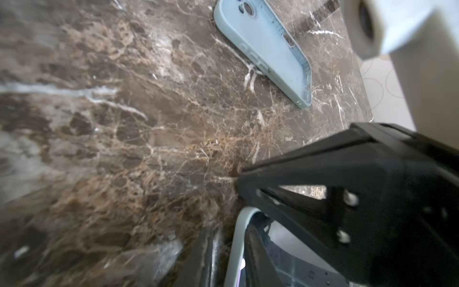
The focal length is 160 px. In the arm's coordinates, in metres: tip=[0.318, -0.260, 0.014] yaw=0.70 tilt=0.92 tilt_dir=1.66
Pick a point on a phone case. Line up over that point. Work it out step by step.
Phone case: pixel (238, 239)
Going straight down, the gripper lands at: (214, 232)
Error right in the image: about 0.012 m
Error up in the image: about -0.004 m
Image right, in the arm's axes = (cos(yaw), sin(yaw)) = (cos(0.70), sin(0.70)) = (0.765, 0.644)
Image up, in the arm's axes = (-sin(yaw), cos(yaw)) = (-0.644, 0.765)
Move = error right * image right + error up * image up = 0.012 * (0.765, 0.644) + (-0.004) * (-0.644, 0.765) = (0.012, 0.005) m
New position = tip + move = (0.318, -0.260) + (0.012, 0.005) = (0.330, -0.255) m
Distance to move = sqrt(0.012^2 + 0.005^2) = 0.013 m
Already lined up (within 0.02 m)? 0.013 < 0.02, so yes
